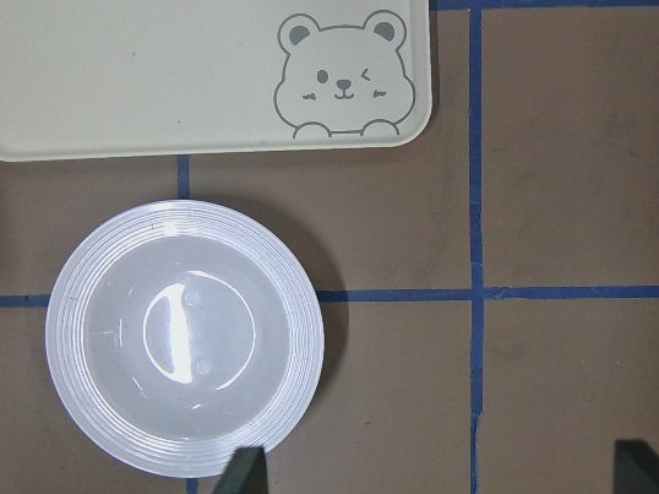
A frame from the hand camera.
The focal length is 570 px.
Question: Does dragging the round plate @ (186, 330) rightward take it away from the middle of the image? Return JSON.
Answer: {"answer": "no"}

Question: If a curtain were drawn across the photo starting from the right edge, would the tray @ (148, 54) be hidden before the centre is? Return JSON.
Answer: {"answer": "no"}

